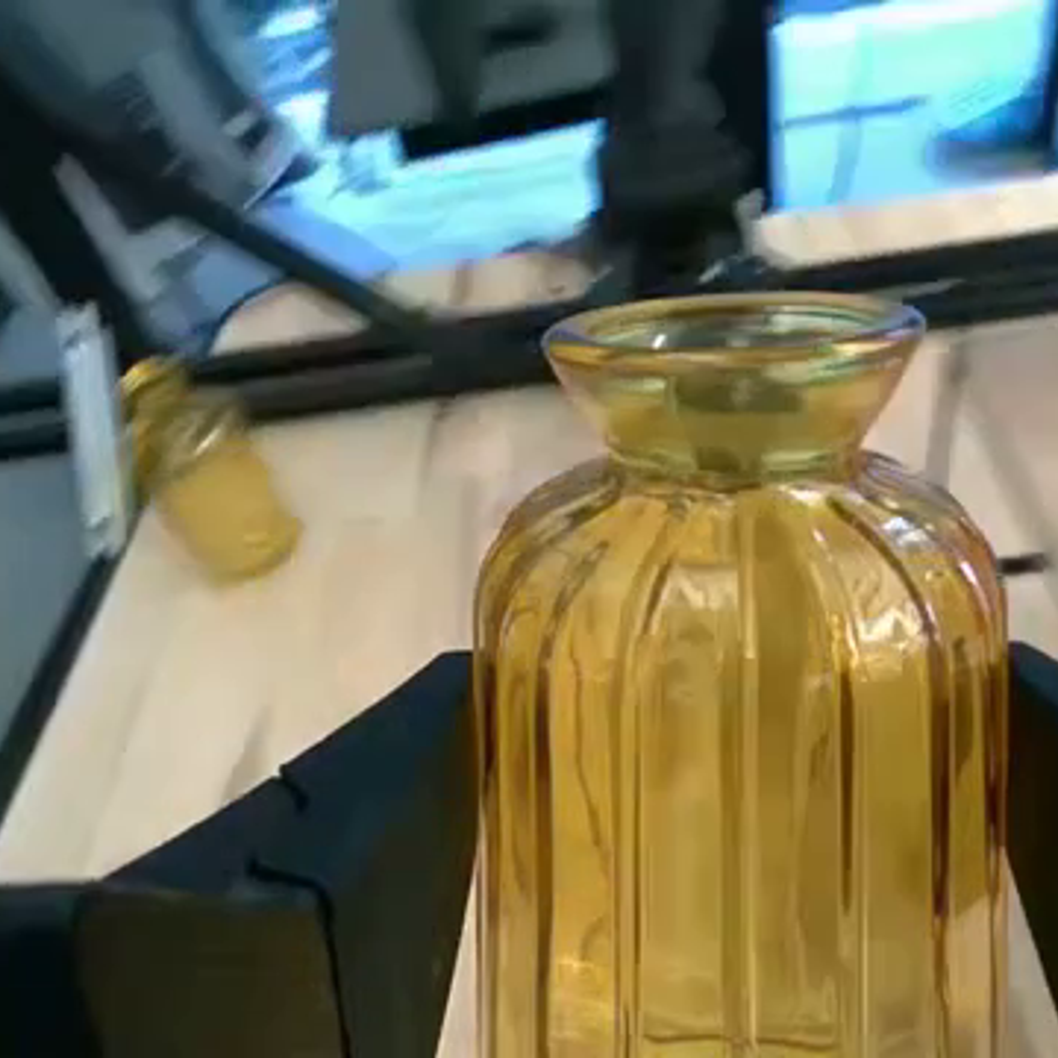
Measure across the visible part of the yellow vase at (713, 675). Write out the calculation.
True size ≈ 5.1 cm
Edges: (474, 675), (1006, 675)
Size in pixels = 1006 - 474 = 532 px
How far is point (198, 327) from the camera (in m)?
0.708
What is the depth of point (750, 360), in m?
0.081
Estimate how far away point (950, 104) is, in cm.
277.7
